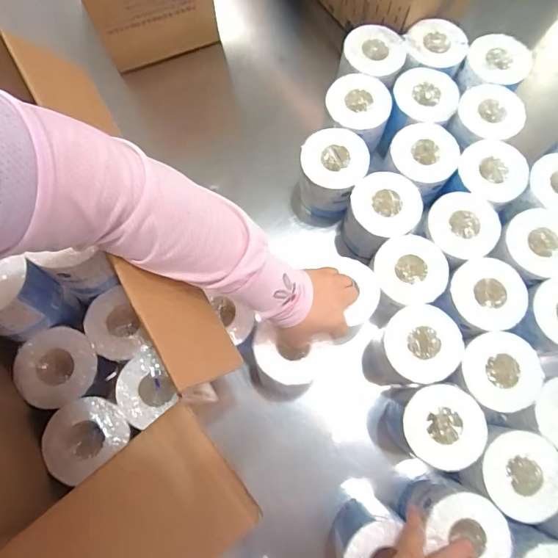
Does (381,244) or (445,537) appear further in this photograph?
(381,244)

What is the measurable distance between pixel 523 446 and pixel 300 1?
0.916 m

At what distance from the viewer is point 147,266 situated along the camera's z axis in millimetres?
352

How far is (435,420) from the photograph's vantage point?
510 mm

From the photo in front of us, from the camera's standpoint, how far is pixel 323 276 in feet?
1.640

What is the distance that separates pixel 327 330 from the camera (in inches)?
19.20

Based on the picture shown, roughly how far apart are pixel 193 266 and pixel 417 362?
1.064 feet

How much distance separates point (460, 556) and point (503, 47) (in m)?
0.724

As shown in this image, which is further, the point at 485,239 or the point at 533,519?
the point at 485,239

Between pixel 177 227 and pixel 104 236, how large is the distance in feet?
0.179

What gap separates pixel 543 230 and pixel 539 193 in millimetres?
60

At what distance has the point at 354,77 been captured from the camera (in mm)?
653

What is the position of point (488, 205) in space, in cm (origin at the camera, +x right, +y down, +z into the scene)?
(29.9, -10.5, 58.8)

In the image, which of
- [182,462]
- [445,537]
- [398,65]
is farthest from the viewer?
[398,65]

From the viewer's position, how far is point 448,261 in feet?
1.869

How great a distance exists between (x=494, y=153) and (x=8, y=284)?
65.8cm

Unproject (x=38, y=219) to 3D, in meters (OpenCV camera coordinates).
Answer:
(-0.145, -0.036, 0.249)

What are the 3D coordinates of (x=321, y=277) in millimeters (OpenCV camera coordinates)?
(52, -2, 498)

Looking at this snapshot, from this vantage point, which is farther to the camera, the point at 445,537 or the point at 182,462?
the point at 445,537

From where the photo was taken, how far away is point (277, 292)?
41.6cm

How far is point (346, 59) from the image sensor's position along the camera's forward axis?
66.9 centimetres

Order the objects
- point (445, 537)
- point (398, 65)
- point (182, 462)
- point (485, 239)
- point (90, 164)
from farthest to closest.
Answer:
point (398, 65)
point (485, 239)
point (445, 537)
point (182, 462)
point (90, 164)

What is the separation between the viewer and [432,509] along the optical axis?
48.6 centimetres
